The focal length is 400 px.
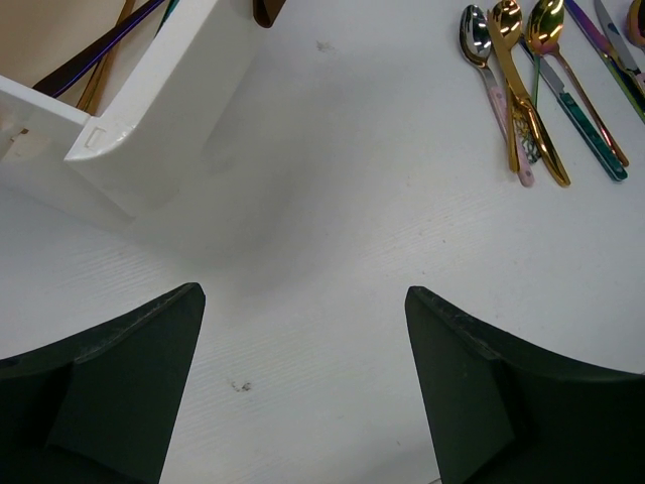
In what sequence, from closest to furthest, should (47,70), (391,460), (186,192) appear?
1. (47,70)
2. (391,460)
3. (186,192)

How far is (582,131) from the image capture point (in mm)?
432

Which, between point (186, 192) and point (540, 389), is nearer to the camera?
point (540, 389)

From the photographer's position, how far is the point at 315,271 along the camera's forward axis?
1.211 feet

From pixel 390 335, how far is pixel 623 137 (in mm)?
355

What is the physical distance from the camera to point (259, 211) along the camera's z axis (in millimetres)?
376

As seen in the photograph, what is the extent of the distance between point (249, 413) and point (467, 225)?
0.273m

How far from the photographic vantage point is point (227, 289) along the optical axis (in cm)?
35.7

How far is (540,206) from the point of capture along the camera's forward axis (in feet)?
1.345

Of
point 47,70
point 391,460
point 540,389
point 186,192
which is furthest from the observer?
point 186,192

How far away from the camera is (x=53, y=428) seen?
0.222ft

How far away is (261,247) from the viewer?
0.368 meters

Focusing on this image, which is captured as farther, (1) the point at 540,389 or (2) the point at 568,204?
(2) the point at 568,204

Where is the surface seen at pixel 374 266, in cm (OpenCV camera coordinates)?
(5.3, 1.7, 37.6)

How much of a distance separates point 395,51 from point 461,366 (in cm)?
41.8

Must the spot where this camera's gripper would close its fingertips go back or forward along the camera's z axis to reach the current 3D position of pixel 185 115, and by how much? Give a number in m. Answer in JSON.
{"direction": "forward", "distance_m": 0.032}

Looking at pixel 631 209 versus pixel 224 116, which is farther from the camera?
pixel 631 209

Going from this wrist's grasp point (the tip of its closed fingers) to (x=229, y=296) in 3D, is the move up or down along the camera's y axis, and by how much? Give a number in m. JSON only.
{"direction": "down", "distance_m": 0.027}

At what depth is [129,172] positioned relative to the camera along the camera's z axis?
0.162 meters

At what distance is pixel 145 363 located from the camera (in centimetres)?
10.3

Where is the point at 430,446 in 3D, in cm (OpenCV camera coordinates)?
(10.0, 17.5, 34.7)

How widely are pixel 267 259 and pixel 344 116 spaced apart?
0.169 metres

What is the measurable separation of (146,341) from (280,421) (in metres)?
0.266

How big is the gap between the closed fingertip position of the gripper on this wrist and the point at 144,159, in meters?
0.088

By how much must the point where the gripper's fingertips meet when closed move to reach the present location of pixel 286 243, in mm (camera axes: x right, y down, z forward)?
(-24, -22, 223)

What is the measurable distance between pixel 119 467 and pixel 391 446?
0.991ft

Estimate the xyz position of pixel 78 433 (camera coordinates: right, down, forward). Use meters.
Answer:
(-0.046, 0.035, 0.074)
